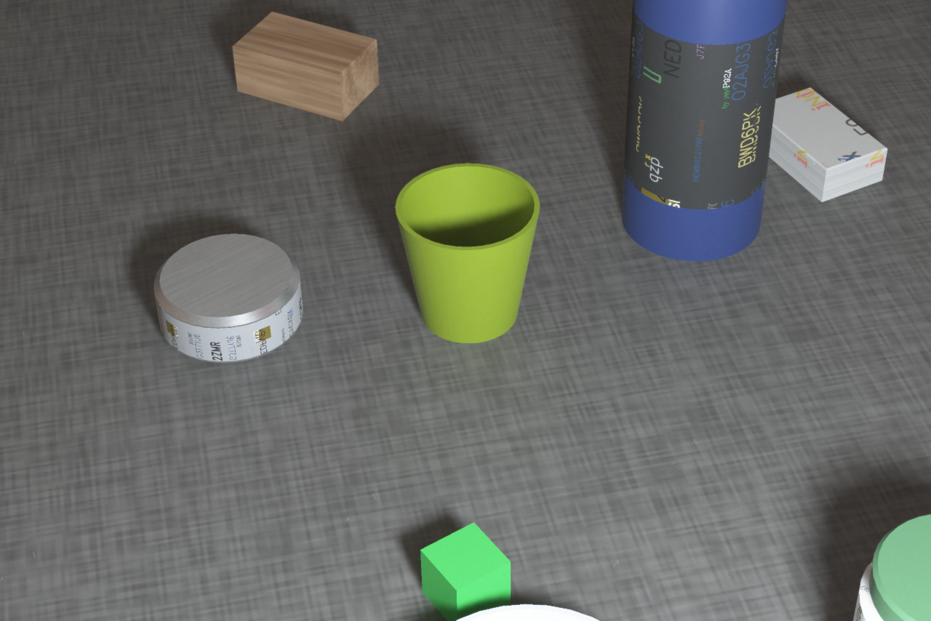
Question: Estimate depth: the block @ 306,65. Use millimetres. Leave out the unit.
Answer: 1193

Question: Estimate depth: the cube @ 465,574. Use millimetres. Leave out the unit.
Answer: 853

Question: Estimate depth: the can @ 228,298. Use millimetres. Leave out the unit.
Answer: 1010

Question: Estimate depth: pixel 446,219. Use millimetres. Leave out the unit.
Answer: 1045

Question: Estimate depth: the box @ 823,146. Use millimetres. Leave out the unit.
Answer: 1130

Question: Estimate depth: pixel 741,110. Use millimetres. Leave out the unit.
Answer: 1017

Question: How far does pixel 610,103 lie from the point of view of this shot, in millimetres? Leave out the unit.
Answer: 1219

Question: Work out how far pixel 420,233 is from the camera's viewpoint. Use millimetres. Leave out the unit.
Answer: 1034

